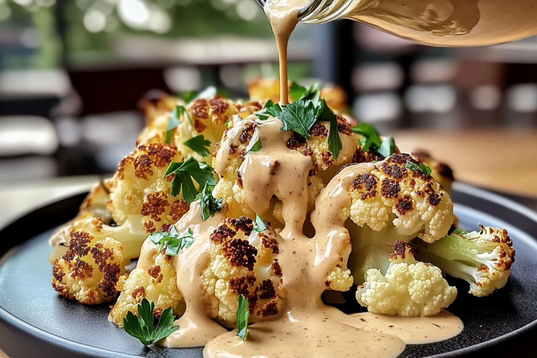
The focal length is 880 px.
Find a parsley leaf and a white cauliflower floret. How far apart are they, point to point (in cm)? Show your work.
Parsley leaf: pixel (332, 130), depth ~ 37.2 cm
White cauliflower floret: pixel (242, 271), depth ~ 34.1 cm
Difference across the image ~ 6.8 cm
Depth difference = 37.2 - 34.1 = 3.1 cm
Straight-line distance = sqrt(difference across the image**2 + depth difference**2) = sqrt(6.8**2 + 3.1**2) = 7.5 cm
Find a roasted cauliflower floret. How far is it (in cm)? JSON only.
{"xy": [290, 141], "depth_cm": 37.0}
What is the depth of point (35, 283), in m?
0.39
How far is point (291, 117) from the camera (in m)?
0.37
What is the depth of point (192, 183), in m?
0.39
